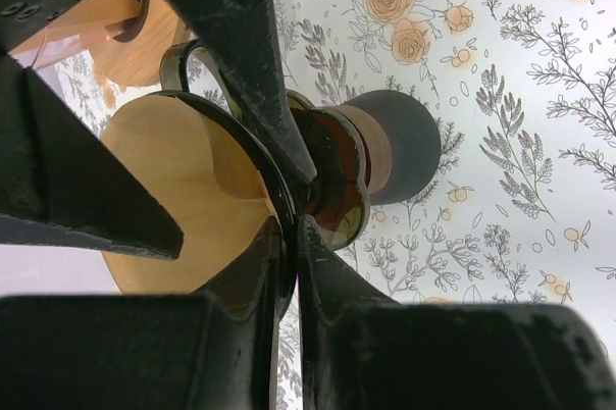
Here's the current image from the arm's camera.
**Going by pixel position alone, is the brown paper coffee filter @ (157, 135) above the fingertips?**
Yes.

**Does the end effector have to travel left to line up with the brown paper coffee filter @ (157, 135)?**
Yes.

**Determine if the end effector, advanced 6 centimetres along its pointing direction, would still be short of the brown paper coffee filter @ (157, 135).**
No.

